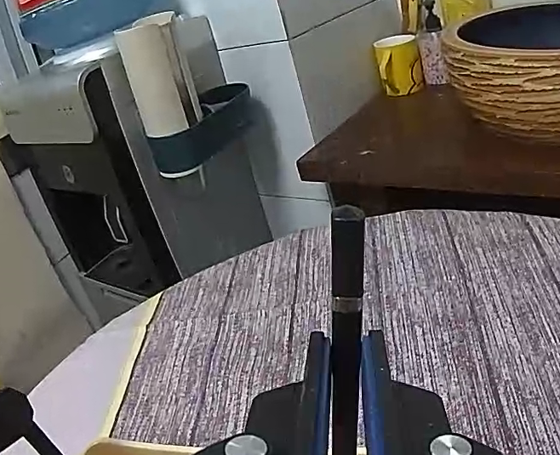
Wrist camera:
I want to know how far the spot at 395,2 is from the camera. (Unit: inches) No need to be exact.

Roughly 41 inches from the viewpoint.

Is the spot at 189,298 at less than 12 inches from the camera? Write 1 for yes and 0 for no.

0

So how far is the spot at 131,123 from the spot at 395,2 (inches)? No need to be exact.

Best guess: 25 inches.

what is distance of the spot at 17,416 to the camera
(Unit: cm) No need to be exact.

It's about 17 centimeters away.

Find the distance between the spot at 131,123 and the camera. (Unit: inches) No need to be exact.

Maybe 30 inches.

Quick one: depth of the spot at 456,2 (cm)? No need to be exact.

90 centimeters or so.

